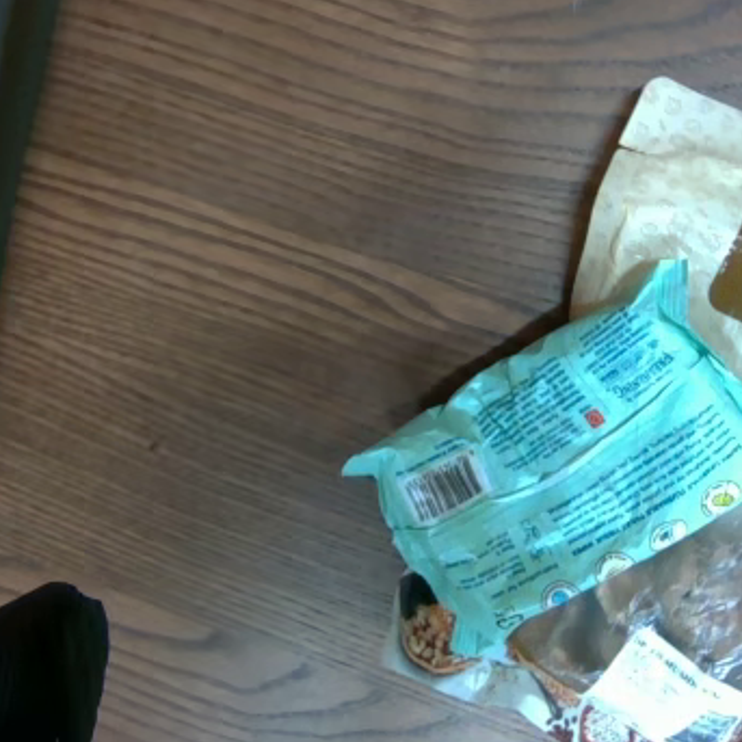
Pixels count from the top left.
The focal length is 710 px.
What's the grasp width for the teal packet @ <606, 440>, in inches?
Approximately 2.9 in
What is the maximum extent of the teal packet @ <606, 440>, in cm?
Approximately 11.6 cm
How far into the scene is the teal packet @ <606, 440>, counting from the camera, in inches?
Approximately 8.4 in
